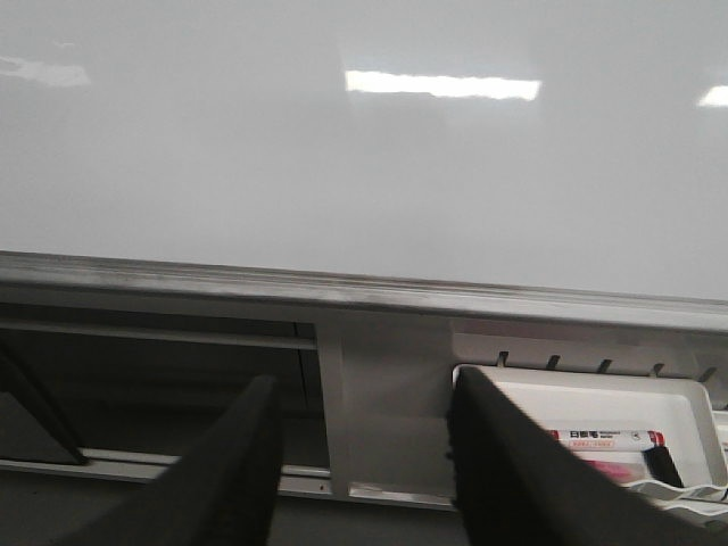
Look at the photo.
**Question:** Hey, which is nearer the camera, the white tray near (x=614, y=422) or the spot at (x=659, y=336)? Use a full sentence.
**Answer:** The white tray near (x=614, y=422) and the spot at (x=659, y=336) differ in depth, and the closer of them is the spot at (x=659, y=336).

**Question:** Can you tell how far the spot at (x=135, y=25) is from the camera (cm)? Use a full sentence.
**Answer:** Seen from the camera, the spot at (x=135, y=25) lies at a depth of 30.8 cm.

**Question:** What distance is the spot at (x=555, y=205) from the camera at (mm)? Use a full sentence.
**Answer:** The camera is separated from the spot at (x=555, y=205) by 314 mm.

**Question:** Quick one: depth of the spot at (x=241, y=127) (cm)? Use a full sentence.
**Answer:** The spot at (x=241, y=127) appears at a camera distance of 31.9 cm.

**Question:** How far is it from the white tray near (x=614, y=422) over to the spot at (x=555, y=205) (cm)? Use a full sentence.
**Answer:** The segment joining the white tray near (x=614, y=422) and the spot at (x=555, y=205) has a length of 21.6 cm.

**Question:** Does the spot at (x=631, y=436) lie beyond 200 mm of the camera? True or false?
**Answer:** True

